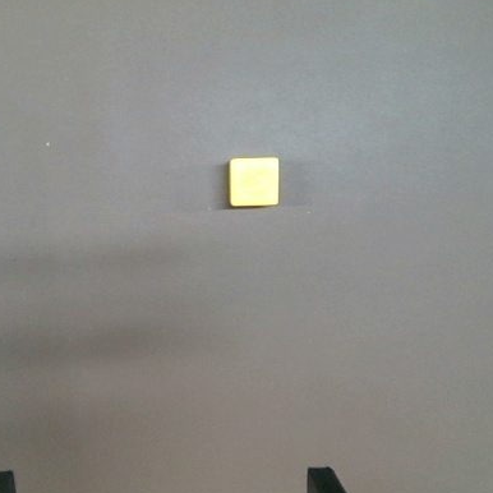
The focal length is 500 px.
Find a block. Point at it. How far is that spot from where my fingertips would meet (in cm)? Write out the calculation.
Where the fingertips would meet: at (162, 477), depth ~ 16.4 cm
Block: at (254, 180), depth ~ 53.0 cm
Forward = object depth - fingertip depth = 53.0 - 16.4 = 36.6 cm
Right of the fingertips ~ 7.5 cm
Down from the fingertips ~ -18.4 cm
Total distance = sqrt(forward**2 + right**2 + down**2) = sqrt(36.6**2 + 7.5**2 + (-18.4)**2) = 41.6 cm
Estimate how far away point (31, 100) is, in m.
0.55
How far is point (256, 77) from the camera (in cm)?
54.0
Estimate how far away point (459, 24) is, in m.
0.52
